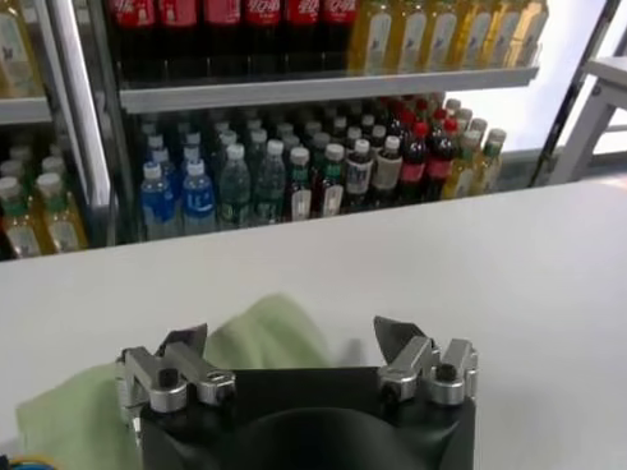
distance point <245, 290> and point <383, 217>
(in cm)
12.9
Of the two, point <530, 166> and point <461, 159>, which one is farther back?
point <530, 166>
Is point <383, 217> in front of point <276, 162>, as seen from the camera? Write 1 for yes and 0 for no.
1
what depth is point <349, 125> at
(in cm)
101.8
